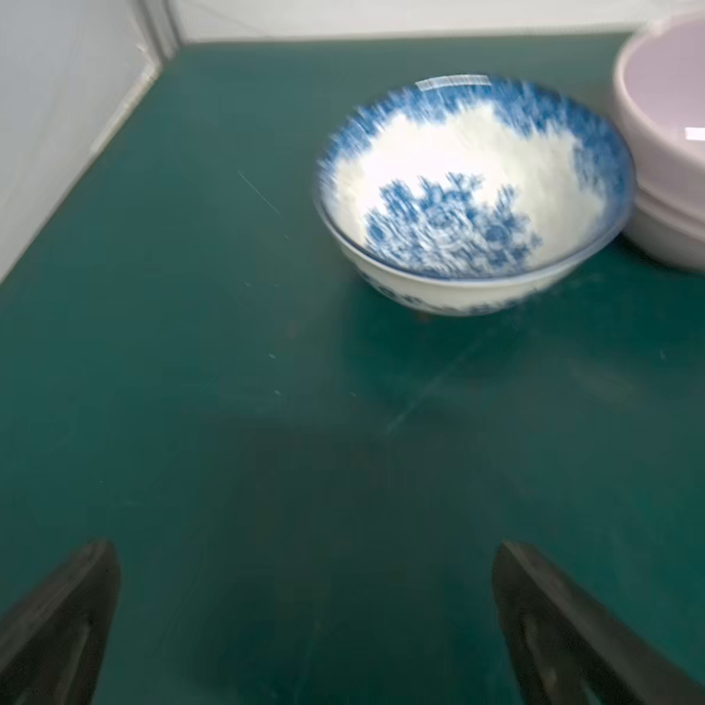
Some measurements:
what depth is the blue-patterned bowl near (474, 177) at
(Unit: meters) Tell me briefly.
0.205 meters from the camera.
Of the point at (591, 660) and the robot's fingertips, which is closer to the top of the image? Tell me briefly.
The robot's fingertips are closer to the top edge than the point at (591, 660).
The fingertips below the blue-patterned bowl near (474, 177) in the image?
Yes.
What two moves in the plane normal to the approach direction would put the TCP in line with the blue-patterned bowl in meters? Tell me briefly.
Move 0.086 meters to the right and 0.068 meters up.
